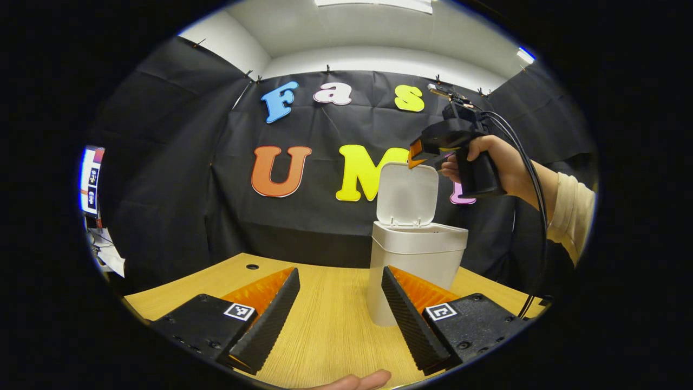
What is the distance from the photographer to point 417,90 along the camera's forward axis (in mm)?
821

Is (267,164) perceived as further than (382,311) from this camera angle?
Yes

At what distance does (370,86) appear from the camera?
829 millimetres

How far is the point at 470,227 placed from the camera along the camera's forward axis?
27.65 inches

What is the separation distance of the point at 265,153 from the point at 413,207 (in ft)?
2.346

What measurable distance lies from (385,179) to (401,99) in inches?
28.76

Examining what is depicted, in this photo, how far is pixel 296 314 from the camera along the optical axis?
0.312 m

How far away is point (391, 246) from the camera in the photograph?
1.008 ft

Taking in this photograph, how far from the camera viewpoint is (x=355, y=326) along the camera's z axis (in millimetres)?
285

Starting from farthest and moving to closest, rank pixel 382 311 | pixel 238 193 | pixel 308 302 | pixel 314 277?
pixel 238 193, pixel 314 277, pixel 308 302, pixel 382 311

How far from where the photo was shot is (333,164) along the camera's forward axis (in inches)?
31.17

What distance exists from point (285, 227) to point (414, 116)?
3.070 ft

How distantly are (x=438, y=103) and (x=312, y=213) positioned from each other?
3.438 ft

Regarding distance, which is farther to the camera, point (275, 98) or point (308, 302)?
point (275, 98)

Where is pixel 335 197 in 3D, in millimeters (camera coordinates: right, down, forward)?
(-44, -6, 773)

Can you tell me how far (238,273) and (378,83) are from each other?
4.239 feet

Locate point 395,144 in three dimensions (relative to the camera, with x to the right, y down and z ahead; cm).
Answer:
(25.0, -30.6, 79.5)

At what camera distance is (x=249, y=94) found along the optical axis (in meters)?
0.774

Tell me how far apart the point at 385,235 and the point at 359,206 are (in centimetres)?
44.5

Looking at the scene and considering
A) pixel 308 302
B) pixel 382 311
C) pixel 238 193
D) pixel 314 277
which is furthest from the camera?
pixel 238 193

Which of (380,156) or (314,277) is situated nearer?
(314,277)

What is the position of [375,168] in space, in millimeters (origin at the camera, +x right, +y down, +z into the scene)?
(141, -161, 783)

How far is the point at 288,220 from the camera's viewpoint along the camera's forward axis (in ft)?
2.412
